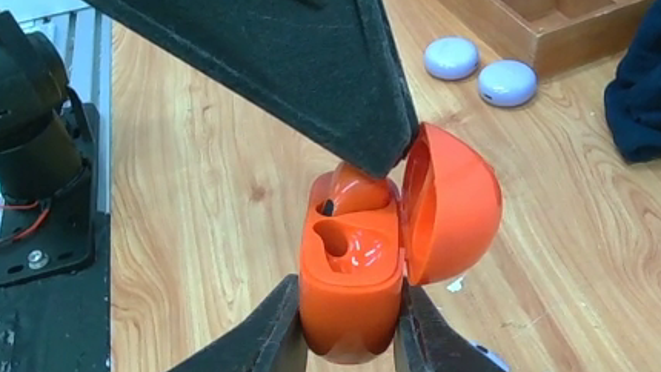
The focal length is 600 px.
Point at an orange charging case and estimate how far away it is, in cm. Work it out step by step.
Pixel: (374, 232)
Edges: (300, 313), (471, 148)
Size in pixels = √((471 - 300)² + (313 - 148)²) = 238 px
Physical size ≈ 4.6 cm
Depth = focal length × physical size / size in pixels = 600 × 4.6 / 238 = 11.6 cm
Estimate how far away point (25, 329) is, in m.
0.397
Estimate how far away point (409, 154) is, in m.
0.128
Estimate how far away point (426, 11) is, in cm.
62.4
